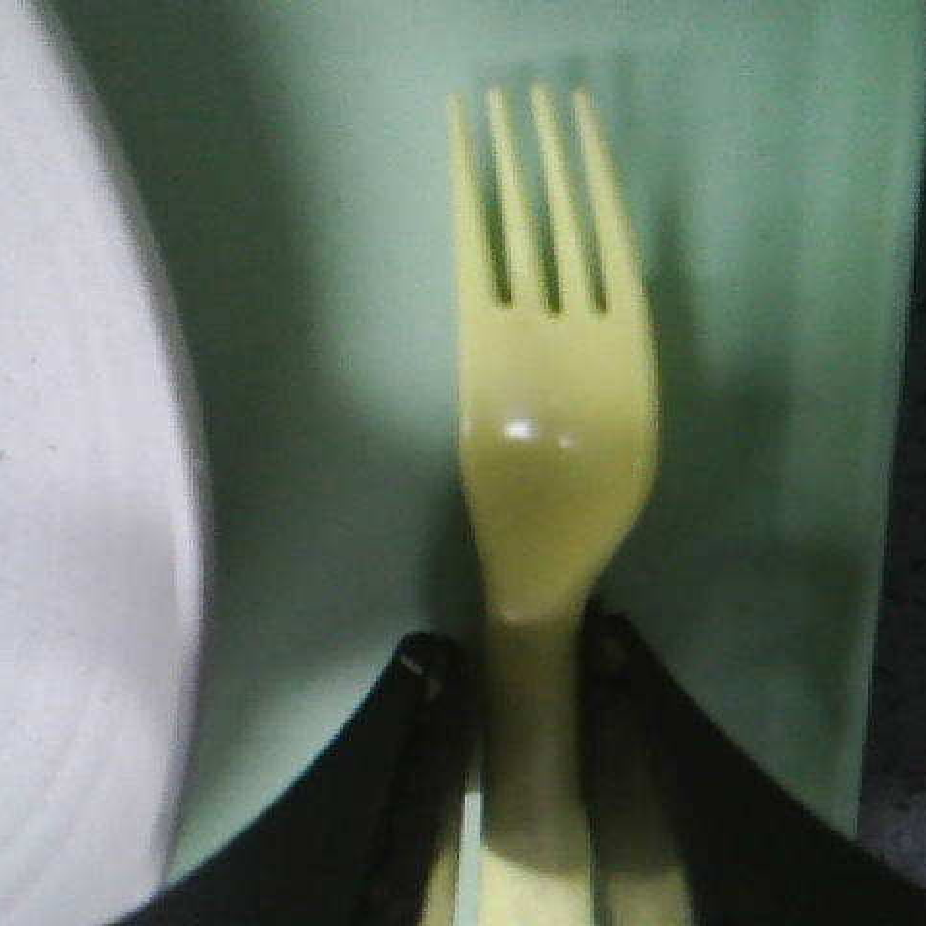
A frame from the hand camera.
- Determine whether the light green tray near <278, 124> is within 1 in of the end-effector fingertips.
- No.
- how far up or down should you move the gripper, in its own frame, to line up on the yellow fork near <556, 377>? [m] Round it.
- The up/down move of the end effector in its own frame that lines it up with the yellow fork near <556, 377> is 0.04 m up.
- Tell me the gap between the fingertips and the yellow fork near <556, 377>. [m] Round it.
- My estimate: 0.04 m.
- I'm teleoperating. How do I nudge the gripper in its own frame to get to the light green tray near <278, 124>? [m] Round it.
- Go 0.03 m left, 0.07 m up and 0.02 m forward.
